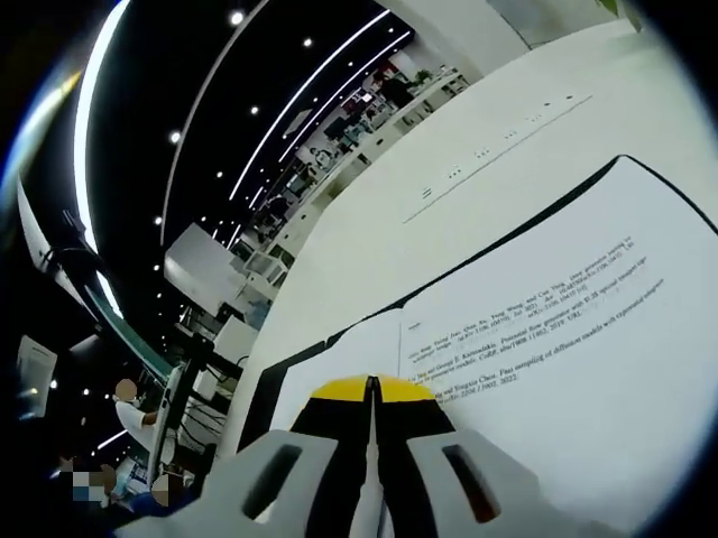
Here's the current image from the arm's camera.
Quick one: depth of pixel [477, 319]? 106 millimetres.
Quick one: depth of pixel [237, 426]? 284 millimetres.
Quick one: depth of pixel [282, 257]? 2981 millimetres.
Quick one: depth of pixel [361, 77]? 4543 millimetres.
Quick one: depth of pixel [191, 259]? 3625 millimetres.
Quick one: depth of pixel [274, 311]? 524 millimetres.
